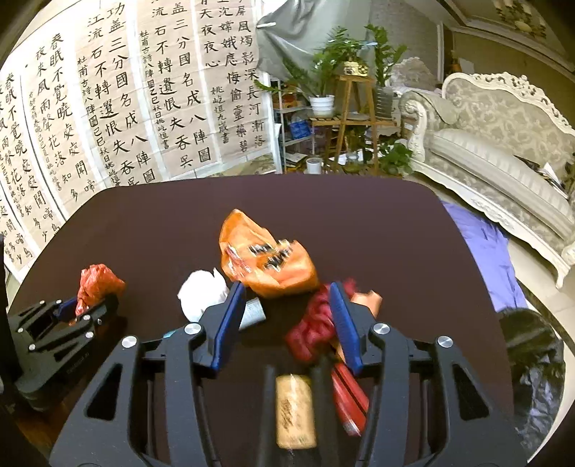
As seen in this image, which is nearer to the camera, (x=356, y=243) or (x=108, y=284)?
(x=108, y=284)

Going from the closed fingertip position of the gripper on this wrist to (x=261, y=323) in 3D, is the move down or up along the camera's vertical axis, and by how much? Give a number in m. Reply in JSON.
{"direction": "down", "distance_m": 0.038}

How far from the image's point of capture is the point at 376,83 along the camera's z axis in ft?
3.529

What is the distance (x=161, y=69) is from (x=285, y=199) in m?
0.945

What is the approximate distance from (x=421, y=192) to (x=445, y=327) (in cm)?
22.7

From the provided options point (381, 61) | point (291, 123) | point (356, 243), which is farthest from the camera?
point (291, 123)

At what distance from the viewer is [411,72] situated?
2239 mm

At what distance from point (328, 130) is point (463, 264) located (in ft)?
4.654

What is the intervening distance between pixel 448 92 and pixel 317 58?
1.441 metres

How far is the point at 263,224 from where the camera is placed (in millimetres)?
264

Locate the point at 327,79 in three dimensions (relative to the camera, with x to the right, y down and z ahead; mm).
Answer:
(234, -911, 1075)

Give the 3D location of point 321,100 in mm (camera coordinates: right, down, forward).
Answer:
(194, -769, 1118)

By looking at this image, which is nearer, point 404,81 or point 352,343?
point 352,343

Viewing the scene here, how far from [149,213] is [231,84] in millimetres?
897

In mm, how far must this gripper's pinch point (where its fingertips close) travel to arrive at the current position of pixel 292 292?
46

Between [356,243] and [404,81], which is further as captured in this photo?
[404,81]

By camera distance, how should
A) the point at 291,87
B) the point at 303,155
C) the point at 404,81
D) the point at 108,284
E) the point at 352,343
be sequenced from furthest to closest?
1. the point at 404,81
2. the point at 303,155
3. the point at 291,87
4. the point at 108,284
5. the point at 352,343

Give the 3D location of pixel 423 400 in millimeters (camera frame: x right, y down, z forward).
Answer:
(45, 56, 48)

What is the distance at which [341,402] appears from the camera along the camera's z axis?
101 mm

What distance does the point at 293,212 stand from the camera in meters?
0.277

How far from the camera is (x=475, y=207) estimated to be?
110.3 cm

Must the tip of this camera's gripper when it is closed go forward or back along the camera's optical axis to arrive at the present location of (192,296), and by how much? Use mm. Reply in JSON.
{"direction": "forward", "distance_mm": 31}

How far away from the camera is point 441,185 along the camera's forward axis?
141.7cm

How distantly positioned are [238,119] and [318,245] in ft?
3.334

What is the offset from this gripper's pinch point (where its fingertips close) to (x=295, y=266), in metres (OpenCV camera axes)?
(0.004, -0.010, 0.041)

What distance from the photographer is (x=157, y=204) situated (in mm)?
327

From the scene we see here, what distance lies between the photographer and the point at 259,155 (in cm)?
119.4
